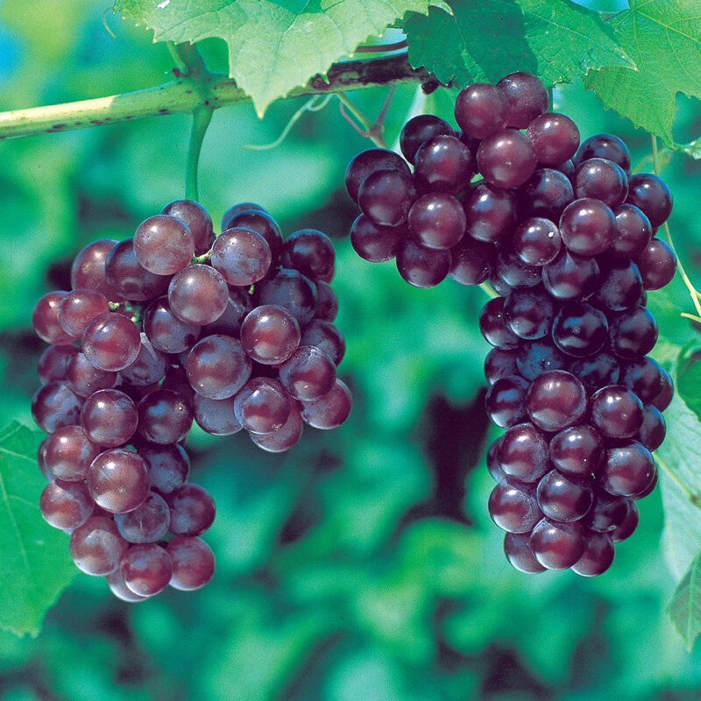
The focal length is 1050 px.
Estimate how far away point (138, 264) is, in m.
0.291
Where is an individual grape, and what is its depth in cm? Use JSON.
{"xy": [131, 274], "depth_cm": 29.1}
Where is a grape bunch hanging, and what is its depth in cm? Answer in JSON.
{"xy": [541, 304], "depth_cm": 29.6}
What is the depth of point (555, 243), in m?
0.283
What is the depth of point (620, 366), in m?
0.298
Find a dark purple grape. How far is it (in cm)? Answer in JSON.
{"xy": [118, 480], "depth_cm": 28.9}
